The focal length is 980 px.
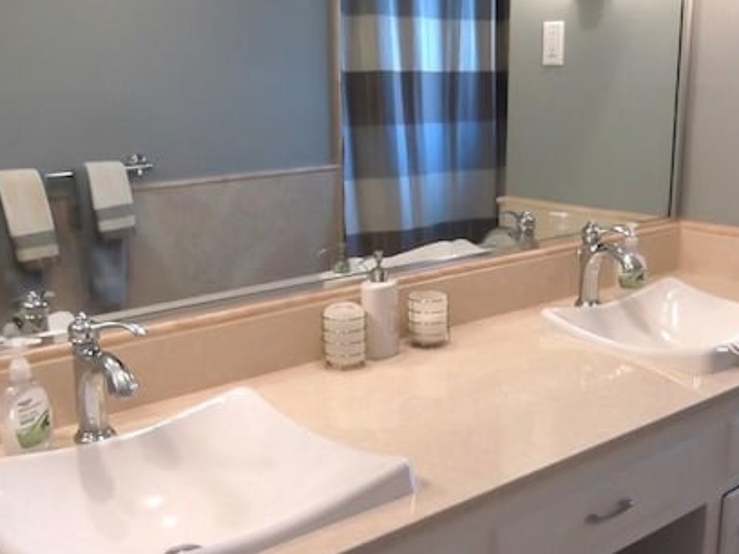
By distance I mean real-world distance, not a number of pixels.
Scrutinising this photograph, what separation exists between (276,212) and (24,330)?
546 mm

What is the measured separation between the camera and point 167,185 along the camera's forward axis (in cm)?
180

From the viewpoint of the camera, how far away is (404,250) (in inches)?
77.1

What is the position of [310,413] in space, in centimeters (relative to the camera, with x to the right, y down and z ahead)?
(-9, 21, 148)

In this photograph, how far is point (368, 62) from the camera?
1988 mm

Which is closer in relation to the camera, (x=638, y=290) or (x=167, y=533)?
(x=167, y=533)

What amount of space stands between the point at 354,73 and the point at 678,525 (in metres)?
1.06

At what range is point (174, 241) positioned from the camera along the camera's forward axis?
172cm

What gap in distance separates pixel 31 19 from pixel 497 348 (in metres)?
0.98

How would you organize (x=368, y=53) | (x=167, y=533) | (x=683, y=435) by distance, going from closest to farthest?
(x=167, y=533)
(x=683, y=435)
(x=368, y=53)

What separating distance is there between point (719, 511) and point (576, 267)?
682 millimetres

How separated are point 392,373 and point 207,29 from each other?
74cm

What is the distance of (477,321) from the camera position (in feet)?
6.47

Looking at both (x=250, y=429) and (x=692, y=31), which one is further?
(x=692, y=31)

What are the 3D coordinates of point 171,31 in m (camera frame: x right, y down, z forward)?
(-0.36, -0.45, 1.83)

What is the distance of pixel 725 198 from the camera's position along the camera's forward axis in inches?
90.3

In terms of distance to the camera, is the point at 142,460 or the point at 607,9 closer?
the point at 142,460

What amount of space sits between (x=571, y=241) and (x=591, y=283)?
0.58ft

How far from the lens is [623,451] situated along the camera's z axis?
1410 millimetres

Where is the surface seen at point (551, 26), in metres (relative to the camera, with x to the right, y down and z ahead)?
(0.42, -0.58, 2.27)

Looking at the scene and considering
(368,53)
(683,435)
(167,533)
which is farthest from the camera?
(368,53)

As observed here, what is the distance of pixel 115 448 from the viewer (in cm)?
133

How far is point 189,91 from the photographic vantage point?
1856 millimetres
